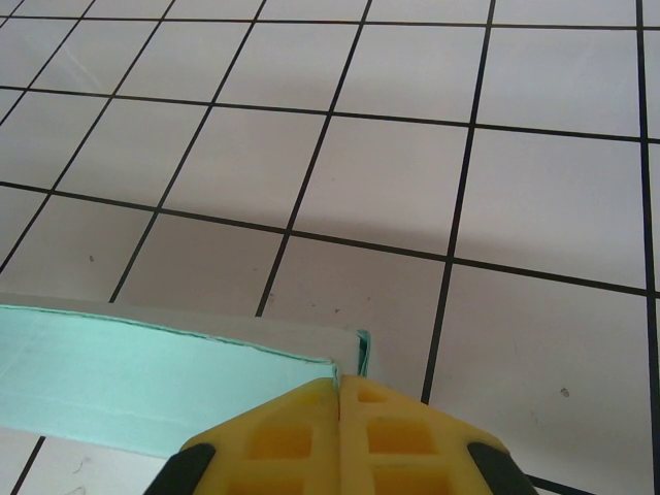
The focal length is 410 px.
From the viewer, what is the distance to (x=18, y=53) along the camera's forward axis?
0.41m

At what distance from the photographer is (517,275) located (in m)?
0.22

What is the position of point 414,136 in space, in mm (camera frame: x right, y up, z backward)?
(57, 78, -274)

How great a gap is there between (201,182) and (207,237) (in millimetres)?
48

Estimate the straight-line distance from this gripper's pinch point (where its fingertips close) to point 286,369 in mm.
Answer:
21

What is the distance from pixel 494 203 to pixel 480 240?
0.03m

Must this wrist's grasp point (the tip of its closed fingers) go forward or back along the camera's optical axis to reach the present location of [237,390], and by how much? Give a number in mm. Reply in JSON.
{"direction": "forward", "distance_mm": 18}

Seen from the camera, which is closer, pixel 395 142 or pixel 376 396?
pixel 376 396

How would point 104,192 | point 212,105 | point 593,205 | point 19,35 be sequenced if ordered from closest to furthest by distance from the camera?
point 593,205
point 104,192
point 212,105
point 19,35

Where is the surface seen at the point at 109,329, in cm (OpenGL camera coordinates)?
(-6.6, -2.3, -12.1)

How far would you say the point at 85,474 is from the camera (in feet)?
0.70

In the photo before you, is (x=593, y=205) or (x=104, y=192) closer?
(x=593, y=205)

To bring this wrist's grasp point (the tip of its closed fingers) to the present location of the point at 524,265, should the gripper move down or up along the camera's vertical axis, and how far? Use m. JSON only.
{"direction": "up", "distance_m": 0.027}

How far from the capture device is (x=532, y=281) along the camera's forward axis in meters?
0.22

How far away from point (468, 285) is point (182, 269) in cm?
17.5

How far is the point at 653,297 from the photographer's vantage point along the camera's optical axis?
8.02 inches

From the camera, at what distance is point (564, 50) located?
0.28 metres

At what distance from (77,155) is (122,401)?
280 mm

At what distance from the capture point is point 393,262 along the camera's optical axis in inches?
9.34

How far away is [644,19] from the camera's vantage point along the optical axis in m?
0.28

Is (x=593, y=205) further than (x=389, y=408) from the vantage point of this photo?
Yes

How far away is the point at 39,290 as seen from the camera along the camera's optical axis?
0.896 ft

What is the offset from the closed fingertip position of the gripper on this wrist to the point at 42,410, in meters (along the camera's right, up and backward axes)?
(-0.089, -0.014, -0.030)

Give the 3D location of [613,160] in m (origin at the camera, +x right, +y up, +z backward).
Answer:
(0.169, 0.055, -0.241)

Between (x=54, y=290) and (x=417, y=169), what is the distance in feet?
0.83

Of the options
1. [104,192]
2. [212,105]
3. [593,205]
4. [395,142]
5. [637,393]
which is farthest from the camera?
[212,105]
